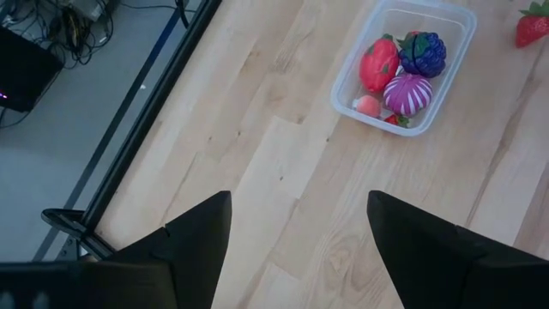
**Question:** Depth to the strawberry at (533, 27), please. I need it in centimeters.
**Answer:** Maybe 32.0cm.

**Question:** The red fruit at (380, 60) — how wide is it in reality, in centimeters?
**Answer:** 6.1cm

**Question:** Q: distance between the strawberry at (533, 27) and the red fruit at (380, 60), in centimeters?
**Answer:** It comes to 17.3cm.

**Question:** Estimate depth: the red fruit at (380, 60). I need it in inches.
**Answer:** I'd say 13.5in.

